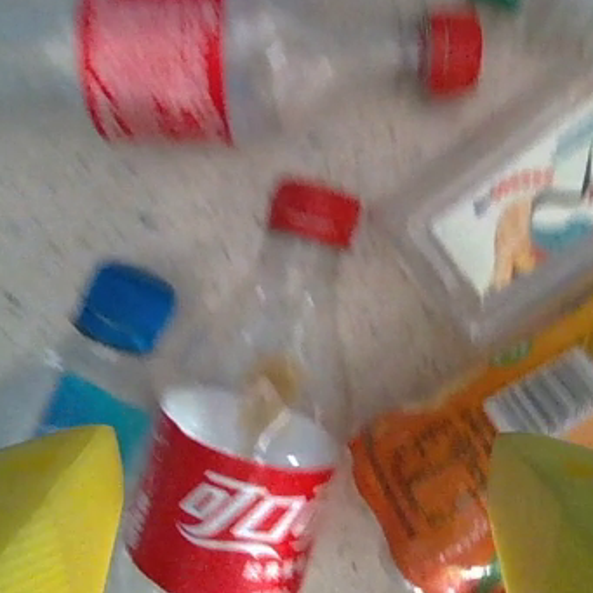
<question>The gripper won't move. Which way, right or left in this image, does the blue cap at [127, 308] have to travel to get in line with it?
A. right
B. left</question>
<answer>A</answer>
<question>left or right: which way does the blue cap at [127, 308] go to reach the Coke-labelled bottle at [251, 426]?
A. left
B. right</question>
<answer>B</answer>
<question>Would the gripper fingertips undershoot the blue cap at [127, 308] given a forward move of 10 in?
A. No
B. Yes</question>
<answer>A</answer>
<question>The blue cap at [127, 308] won't move. To reach it, does the Coke-labelled bottle at [251, 426] go up or down in the image?
A. down
B. up</question>
<answer>B</answer>
